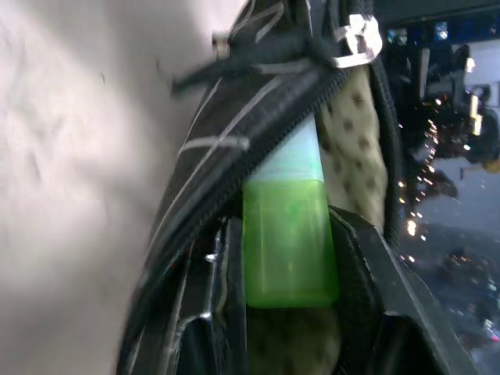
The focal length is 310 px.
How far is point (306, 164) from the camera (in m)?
0.088
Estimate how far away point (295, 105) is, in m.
0.082
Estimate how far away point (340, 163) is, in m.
0.105
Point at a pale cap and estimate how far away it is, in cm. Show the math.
Position in the image: (287, 233)
Edges: (243, 218), (328, 210)
Span in pixels = √((328 - 243)² + (218 - 210)²) = 85 px
Physical span ≈ 2.4 cm
Depth = focal length · physical span / span in pixels = 310 · 2.4 / 85 = 8.8 cm
